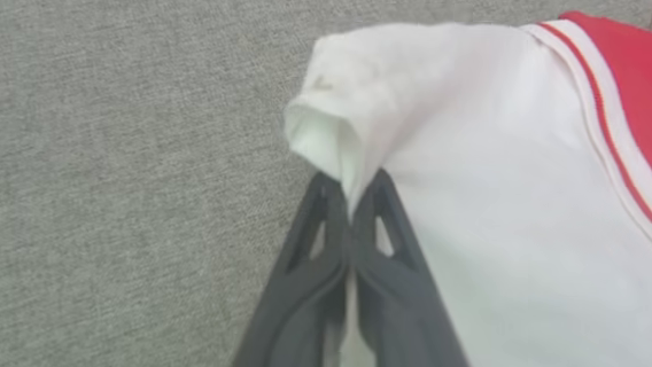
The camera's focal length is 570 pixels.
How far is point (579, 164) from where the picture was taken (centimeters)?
Roughly 17.2 cm from the viewpoint.
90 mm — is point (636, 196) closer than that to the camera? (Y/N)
N
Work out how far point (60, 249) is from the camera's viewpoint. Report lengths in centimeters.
It's 16.8 cm away.
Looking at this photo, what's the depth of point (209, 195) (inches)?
About 6.9 in.
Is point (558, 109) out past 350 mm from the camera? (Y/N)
N
